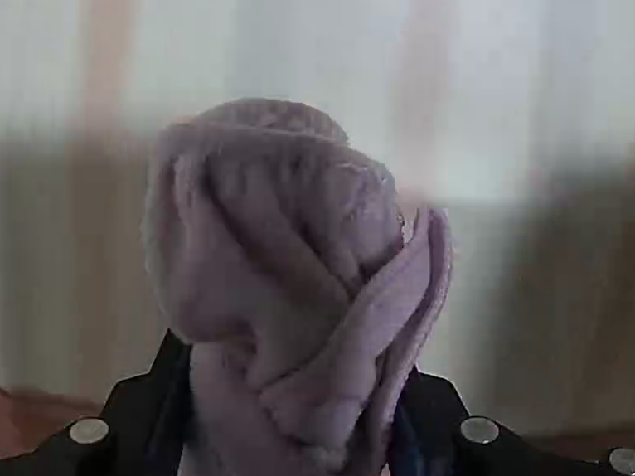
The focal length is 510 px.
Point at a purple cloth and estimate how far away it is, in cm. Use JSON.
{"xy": [283, 264], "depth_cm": 8.0}
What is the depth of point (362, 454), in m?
0.078
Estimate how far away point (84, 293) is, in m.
0.134
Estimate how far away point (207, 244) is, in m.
0.080
